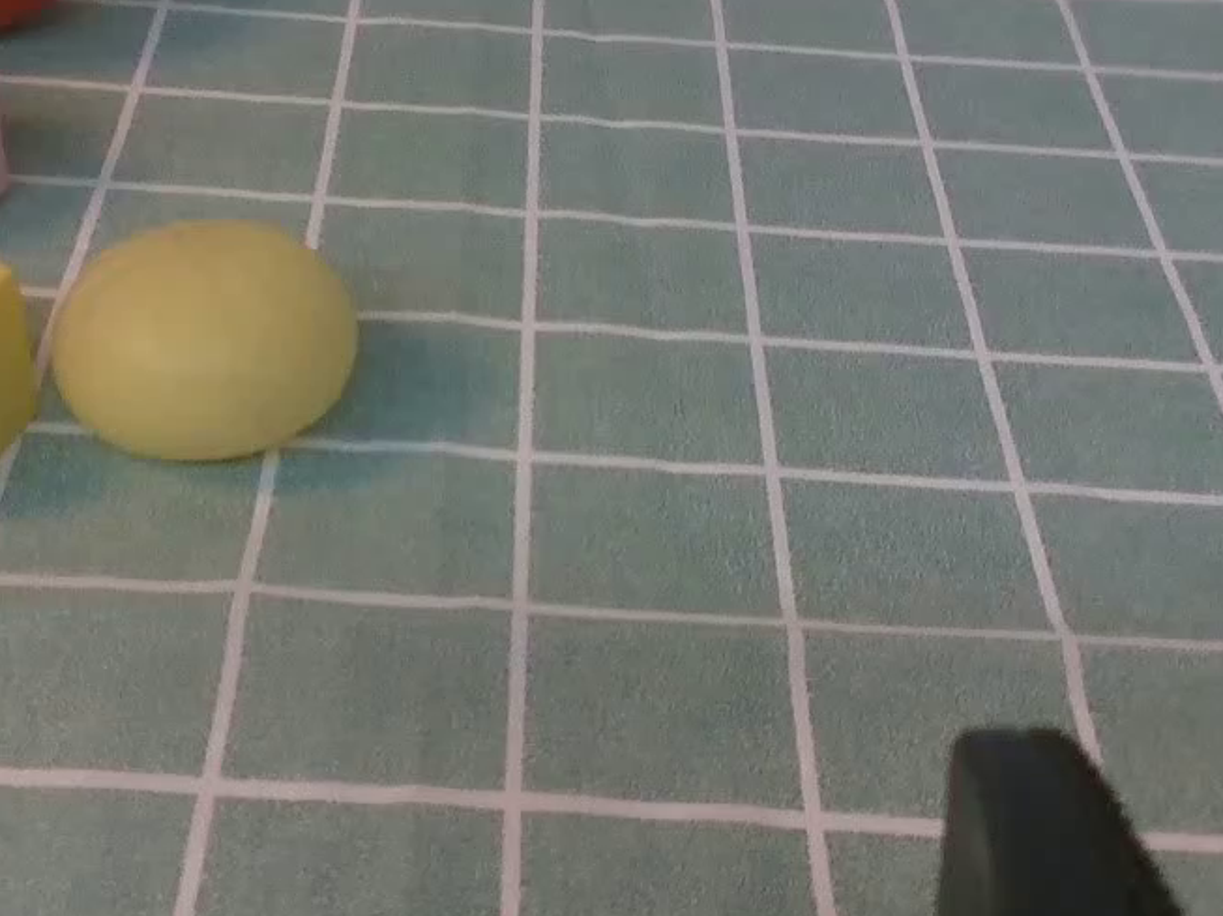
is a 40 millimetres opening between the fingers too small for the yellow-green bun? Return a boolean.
true

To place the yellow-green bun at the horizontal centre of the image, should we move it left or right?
right

